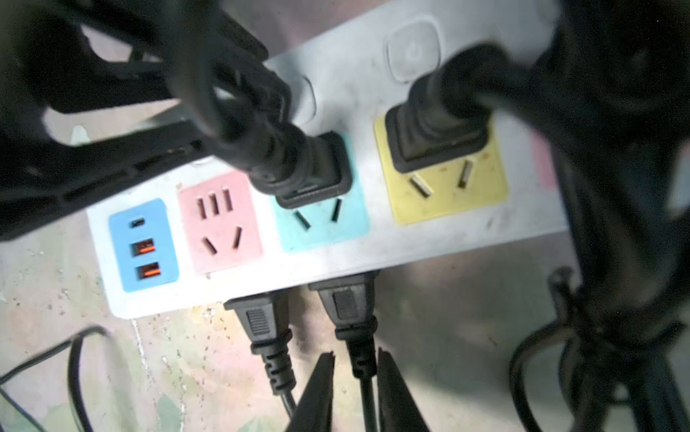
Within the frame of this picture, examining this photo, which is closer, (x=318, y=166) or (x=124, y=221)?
(x=318, y=166)

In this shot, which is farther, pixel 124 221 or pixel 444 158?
pixel 124 221

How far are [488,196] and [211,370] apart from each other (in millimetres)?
163

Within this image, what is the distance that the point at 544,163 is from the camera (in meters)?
0.07

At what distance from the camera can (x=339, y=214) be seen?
0.09m

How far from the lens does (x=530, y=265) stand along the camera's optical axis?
96 millimetres

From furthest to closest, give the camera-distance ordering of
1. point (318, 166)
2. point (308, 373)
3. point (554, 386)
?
point (308, 373)
point (554, 386)
point (318, 166)

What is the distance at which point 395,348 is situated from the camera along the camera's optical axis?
11.2cm

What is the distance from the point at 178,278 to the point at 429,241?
0.10 meters

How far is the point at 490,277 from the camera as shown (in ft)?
0.33

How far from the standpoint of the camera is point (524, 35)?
0.234 ft

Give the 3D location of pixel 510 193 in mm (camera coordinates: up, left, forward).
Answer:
(8, -49, 73)

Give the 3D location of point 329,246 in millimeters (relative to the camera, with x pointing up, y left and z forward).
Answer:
(-8, 6, 87)

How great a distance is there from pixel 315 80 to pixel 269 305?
0.09 meters

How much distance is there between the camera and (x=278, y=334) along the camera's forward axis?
0.11 meters

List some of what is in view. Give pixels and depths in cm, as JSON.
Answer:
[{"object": "black plug", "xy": [345, 302], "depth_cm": 9.2}, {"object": "pink socket", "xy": [218, 221], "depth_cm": 9.8}]

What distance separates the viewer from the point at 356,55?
8.2cm

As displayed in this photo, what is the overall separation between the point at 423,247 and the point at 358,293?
1.13 inches
